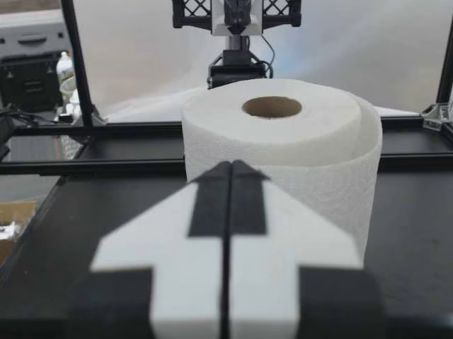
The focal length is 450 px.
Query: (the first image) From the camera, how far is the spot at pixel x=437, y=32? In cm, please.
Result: 99.6
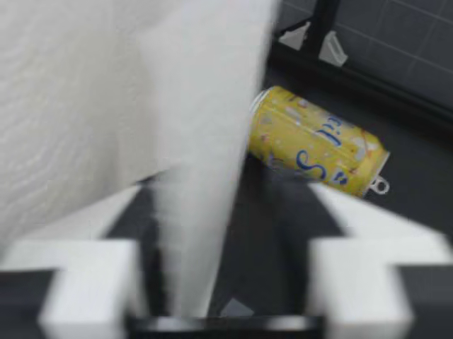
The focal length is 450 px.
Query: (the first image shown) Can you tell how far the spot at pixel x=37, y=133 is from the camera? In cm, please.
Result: 97.8
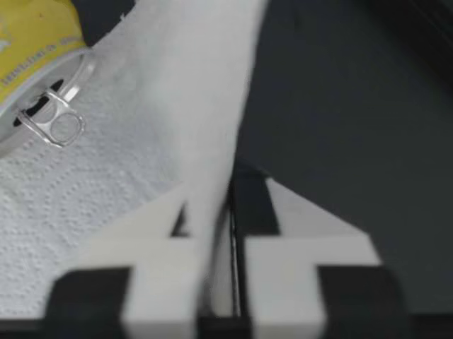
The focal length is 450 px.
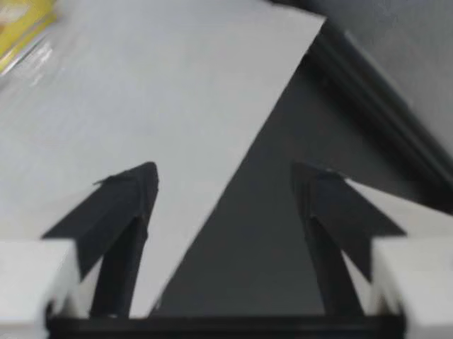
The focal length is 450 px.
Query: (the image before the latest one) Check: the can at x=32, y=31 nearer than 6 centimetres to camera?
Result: nope
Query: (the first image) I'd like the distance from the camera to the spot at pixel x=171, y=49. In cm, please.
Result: 102.5
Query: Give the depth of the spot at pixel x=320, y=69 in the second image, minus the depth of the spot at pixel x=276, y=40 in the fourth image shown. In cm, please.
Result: 19.7
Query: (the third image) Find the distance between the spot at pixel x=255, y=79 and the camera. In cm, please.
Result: 20.5
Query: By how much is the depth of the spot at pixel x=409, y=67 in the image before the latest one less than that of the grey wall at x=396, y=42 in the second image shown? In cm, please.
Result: 27.6
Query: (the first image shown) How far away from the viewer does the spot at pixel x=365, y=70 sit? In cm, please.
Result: 105.5
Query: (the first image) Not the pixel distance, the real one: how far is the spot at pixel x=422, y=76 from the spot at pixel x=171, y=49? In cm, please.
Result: 58.5
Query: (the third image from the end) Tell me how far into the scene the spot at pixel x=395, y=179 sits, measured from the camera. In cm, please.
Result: 43.6
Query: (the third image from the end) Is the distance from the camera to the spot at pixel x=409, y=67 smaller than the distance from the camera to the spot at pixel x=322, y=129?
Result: nope
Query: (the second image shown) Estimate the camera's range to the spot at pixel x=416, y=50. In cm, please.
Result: 49.3
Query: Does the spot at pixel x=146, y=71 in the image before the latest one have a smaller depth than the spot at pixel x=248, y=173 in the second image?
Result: yep
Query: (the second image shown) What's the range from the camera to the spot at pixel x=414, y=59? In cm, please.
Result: 49.9
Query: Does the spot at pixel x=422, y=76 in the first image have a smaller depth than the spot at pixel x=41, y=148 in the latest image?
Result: nope
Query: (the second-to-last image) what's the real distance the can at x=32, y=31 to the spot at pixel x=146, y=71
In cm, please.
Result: 6.5
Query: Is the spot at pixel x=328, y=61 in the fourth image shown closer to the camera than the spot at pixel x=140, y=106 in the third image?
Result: nope
